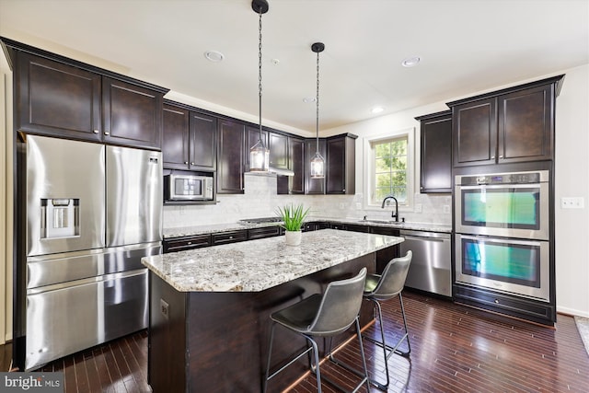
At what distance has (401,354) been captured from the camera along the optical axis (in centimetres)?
219

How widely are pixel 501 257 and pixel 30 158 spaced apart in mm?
4645

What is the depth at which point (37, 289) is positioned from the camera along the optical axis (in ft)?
6.53

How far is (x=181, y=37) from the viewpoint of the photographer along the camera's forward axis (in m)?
2.29

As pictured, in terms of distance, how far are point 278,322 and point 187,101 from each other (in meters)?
3.35

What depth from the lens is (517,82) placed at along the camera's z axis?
3.22 m

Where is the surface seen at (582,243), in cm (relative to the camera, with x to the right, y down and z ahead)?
(323, 53, 284)

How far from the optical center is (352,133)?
495 centimetres

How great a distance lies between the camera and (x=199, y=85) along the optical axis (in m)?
3.29

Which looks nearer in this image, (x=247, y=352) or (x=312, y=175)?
(x=247, y=352)

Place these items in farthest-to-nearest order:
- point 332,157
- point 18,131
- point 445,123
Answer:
point 332,157 > point 445,123 > point 18,131

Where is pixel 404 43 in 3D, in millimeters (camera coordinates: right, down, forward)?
(1041, -1445, 2391)

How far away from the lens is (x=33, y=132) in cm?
201

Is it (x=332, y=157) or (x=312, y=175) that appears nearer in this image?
(x=312, y=175)

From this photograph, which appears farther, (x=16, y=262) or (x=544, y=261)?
(x=544, y=261)

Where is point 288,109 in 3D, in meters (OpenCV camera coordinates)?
(-0.10, -1.46, 4.26)

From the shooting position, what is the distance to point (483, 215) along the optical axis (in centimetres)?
304

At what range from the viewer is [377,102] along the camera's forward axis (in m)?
3.90

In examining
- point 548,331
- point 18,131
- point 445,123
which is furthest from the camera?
point 445,123

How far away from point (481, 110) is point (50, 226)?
456 centimetres

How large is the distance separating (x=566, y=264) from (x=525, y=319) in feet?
2.72

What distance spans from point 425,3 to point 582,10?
126 centimetres

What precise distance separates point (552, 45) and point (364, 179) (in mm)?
2855
